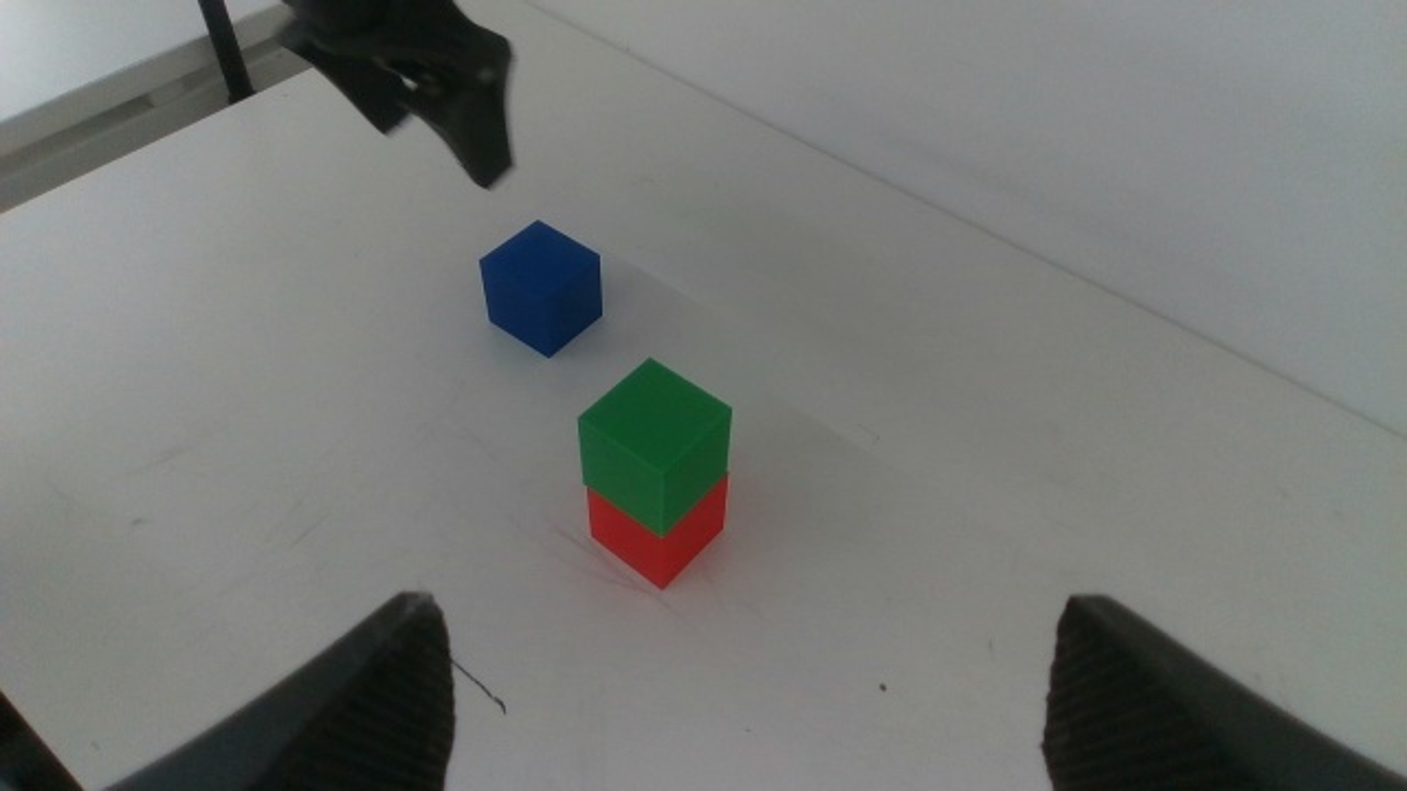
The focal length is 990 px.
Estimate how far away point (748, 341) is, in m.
0.628
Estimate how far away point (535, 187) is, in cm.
71.7
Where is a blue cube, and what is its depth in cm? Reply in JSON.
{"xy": [539, 271], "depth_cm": 57.9}
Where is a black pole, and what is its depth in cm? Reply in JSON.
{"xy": [242, 95], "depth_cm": 82.5}
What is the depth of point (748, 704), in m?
0.468
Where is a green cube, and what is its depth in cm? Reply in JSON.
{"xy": [656, 427], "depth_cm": 44.6}
